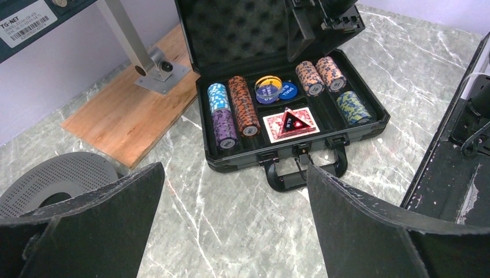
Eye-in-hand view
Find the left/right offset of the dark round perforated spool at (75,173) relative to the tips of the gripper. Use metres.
0.266 to the left
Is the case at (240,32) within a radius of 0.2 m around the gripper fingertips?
no
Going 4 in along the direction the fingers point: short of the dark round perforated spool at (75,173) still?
yes
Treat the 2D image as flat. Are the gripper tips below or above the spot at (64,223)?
above
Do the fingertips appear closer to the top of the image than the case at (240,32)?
no
